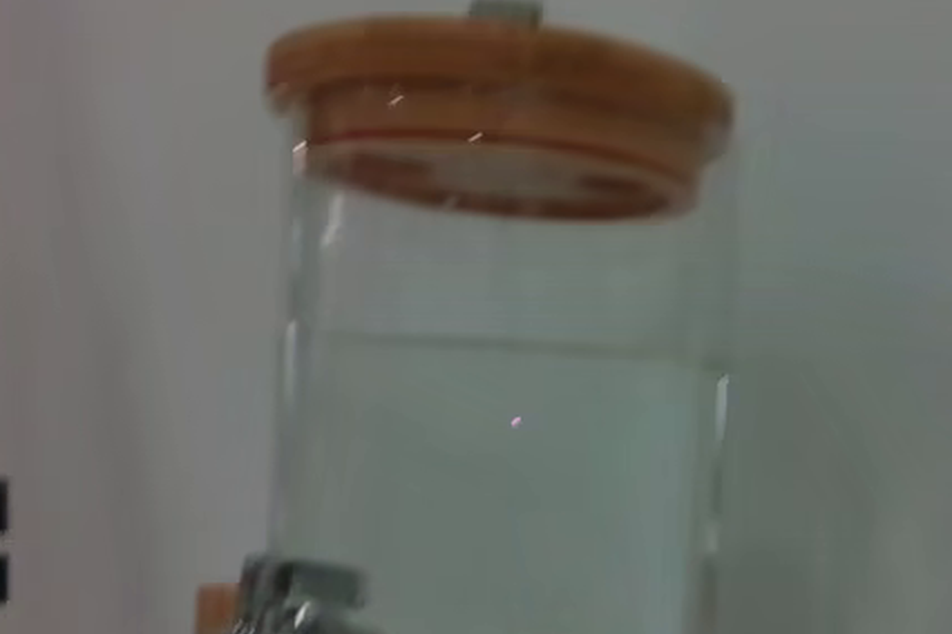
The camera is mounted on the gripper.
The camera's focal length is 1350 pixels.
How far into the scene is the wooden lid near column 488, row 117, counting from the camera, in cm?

39.4

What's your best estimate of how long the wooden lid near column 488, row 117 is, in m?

0.142

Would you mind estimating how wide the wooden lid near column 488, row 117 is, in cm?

5.3

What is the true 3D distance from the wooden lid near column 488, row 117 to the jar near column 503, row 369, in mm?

73

